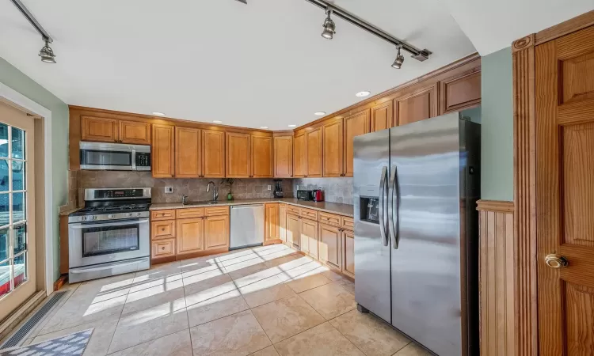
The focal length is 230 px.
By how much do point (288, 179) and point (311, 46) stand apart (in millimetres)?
3668

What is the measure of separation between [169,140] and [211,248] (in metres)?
1.93

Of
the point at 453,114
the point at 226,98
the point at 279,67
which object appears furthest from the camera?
the point at 226,98

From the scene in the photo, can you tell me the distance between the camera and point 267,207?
4.36 meters

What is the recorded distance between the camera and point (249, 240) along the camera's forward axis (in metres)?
4.18

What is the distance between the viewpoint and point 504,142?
4.37 feet

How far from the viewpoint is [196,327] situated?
202 cm

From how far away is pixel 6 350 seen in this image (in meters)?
1.75

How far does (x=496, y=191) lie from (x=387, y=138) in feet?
2.70

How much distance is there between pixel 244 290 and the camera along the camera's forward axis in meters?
2.68

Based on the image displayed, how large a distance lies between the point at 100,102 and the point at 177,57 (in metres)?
2.00

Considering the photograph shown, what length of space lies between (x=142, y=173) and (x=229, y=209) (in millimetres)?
1553

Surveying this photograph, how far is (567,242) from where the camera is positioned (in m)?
1.12

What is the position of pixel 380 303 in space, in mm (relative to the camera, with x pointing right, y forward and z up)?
(735, 2018, -1104)

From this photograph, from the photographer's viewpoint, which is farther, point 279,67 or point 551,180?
point 279,67

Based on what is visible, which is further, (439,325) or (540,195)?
(439,325)

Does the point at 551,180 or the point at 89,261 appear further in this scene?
the point at 89,261

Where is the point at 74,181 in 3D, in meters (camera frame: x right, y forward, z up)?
(-3.23, 3.32, -0.05)

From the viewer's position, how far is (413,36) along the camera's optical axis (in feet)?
5.13

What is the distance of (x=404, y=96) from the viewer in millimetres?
2426

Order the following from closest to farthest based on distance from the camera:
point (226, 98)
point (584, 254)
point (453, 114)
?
point (584, 254), point (453, 114), point (226, 98)

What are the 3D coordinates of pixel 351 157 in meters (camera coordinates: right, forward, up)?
(0.75, 3.15, 0.29)

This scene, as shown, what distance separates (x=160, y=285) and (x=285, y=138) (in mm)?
3136
